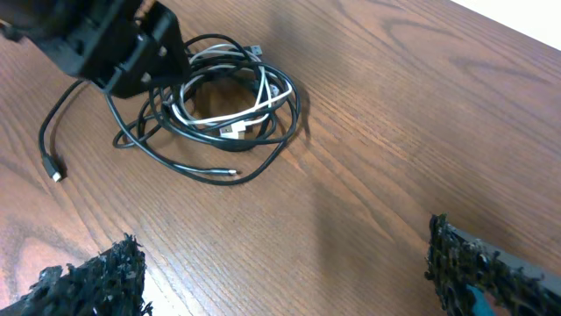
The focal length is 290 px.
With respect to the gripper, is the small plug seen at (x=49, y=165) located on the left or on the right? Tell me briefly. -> My answer: left.
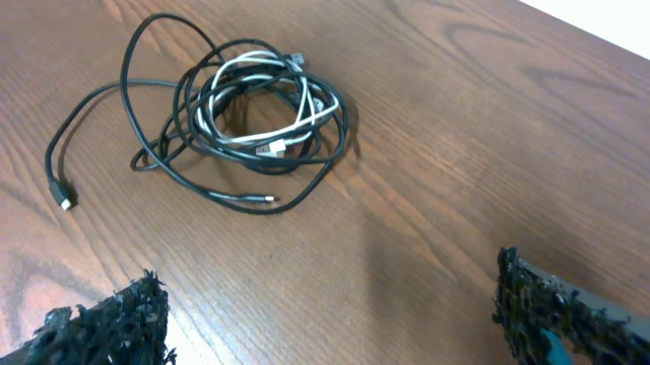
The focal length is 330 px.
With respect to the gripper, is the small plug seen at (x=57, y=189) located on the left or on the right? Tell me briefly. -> My answer: left.
